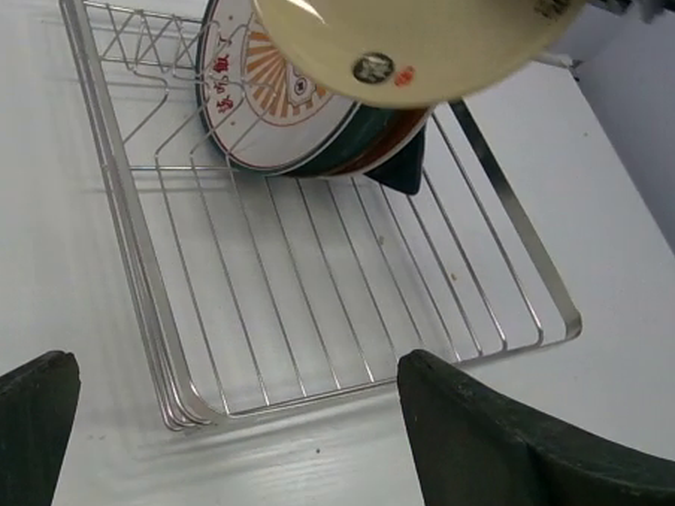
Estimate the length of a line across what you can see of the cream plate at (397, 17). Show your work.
True span ~ 12.4 cm
Edges: (260, 17), (572, 17)
Span in the image = 572 - 260 = 312 px
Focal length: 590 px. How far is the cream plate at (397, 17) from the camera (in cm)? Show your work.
Depth = focal length * true span / span in the image = 590 * 12.4 / 312 = 23.4 cm
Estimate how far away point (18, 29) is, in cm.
46.5
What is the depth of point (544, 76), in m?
0.811
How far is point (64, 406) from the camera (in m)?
0.141
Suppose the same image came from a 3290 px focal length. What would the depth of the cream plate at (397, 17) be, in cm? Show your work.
Depth = focal length * true span / span in the image = 3290 * 12.4 / 312 = 130.8 cm
